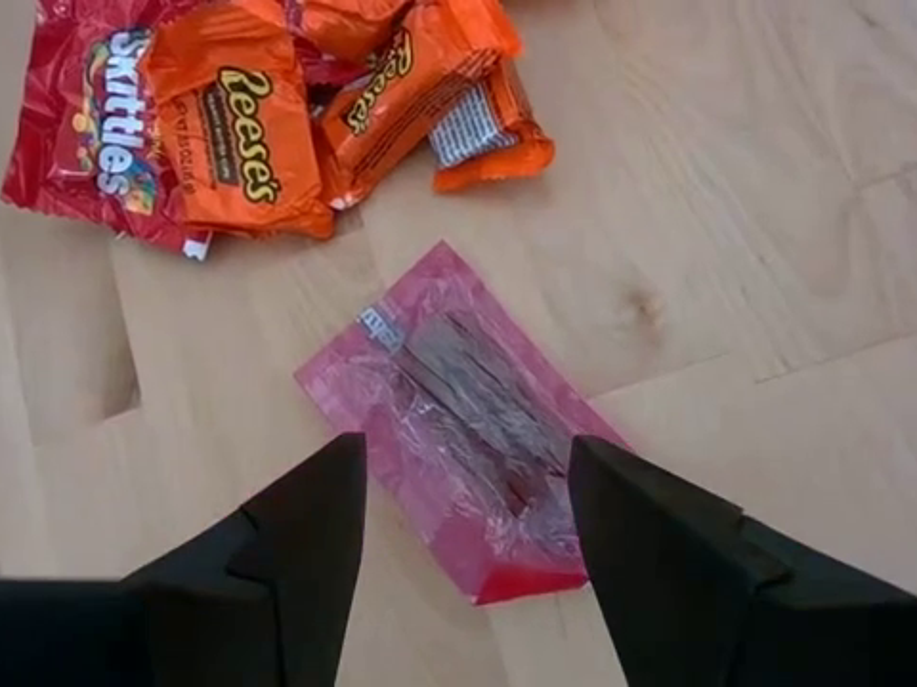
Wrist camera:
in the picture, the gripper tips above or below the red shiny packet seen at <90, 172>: Below.
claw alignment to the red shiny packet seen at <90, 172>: 12.4 cm to the left, 3.8 cm up.
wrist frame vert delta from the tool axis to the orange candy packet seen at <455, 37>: 7.8 cm up.
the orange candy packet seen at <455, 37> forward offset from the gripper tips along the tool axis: 10.4 cm.
